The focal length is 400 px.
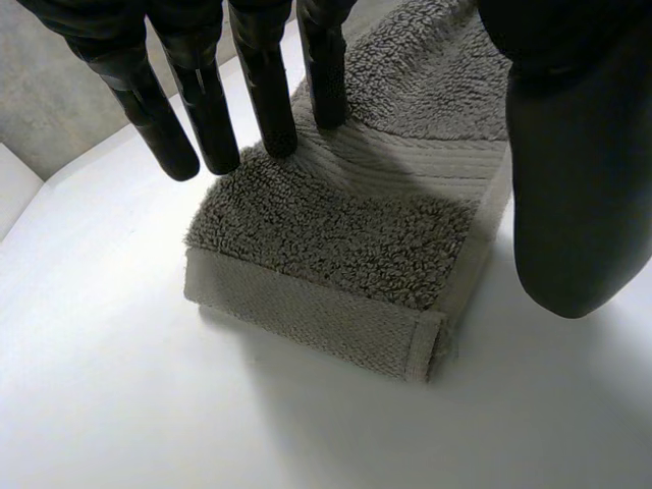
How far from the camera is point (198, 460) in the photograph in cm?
13.7

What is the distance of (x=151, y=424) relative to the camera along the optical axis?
15.6 cm

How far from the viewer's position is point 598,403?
0.107 metres

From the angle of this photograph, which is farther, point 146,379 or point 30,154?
point 30,154

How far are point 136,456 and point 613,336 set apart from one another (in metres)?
0.168

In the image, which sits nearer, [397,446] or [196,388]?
[397,446]

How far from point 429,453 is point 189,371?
0.331ft

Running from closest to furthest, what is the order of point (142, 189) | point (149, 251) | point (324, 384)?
point (324, 384)
point (149, 251)
point (142, 189)

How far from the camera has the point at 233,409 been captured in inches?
5.72

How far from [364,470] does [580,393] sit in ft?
0.211

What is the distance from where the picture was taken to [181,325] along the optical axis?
18.7 cm

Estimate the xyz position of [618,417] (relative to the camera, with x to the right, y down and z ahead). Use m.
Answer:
(0.076, 0.044, 0.104)

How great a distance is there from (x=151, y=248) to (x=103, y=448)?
131 millimetres

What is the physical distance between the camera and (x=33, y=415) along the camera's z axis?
0.193 m

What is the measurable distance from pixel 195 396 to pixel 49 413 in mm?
90

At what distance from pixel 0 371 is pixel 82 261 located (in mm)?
89

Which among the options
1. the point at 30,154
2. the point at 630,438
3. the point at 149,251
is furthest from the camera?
the point at 30,154

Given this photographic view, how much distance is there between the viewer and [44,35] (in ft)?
1.934

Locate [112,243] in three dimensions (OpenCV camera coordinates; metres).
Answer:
(-0.159, -0.003, 0.294)

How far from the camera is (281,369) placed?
0.148m

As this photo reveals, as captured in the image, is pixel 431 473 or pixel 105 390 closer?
pixel 431 473

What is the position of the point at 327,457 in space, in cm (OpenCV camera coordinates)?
(0.0, 6.4, 12.2)

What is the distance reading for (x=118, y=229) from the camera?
0.308 m
